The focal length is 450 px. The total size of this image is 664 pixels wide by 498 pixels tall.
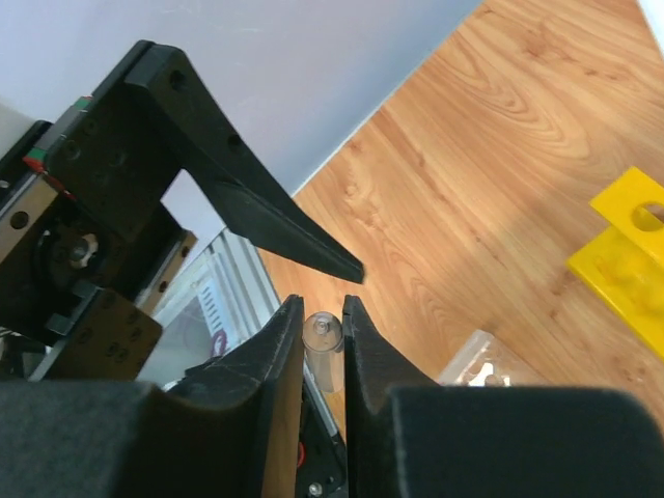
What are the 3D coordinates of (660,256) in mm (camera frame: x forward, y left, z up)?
(282, -213, -5)

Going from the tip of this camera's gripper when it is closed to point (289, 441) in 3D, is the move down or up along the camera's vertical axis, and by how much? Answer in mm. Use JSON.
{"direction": "down", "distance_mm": 23}

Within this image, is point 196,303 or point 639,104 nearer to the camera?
point 639,104

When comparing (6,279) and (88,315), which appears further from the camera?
(88,315)

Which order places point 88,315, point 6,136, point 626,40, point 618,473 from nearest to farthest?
point 618,473
point 6,136
point 88,315
point 626,40

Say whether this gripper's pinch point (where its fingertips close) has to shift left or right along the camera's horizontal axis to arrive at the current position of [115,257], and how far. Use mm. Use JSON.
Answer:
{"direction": "left", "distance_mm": 86}

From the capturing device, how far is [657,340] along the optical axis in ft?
1.095

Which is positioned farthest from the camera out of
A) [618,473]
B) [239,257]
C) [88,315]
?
[239,257]

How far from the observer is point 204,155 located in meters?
0.169

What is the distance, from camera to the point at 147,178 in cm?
17.4

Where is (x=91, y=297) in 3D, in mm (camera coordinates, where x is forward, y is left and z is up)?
(168, 90, -18)

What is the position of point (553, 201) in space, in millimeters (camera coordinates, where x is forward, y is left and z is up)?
(419, -212, 45)

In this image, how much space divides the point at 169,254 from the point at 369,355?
0.495 feet

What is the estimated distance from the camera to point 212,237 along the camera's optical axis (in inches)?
28.33

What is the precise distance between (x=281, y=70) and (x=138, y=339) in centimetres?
44.0

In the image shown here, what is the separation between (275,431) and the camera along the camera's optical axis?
0.076 metres

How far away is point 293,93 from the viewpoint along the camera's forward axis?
57.9 centimetres

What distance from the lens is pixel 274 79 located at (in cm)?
55.4

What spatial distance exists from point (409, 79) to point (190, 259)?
1.449ft

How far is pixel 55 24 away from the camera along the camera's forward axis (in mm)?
418

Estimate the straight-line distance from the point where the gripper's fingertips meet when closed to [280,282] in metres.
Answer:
0.467

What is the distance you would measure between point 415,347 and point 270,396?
414mm

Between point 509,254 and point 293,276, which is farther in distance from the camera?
point 293,276

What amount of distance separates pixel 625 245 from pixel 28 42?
0.563 metres

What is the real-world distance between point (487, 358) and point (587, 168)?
0.201 meters

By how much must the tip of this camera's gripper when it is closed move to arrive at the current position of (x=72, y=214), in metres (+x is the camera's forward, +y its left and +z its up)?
(0.012, 0.091, 0.031)

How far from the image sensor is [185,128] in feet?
0.531
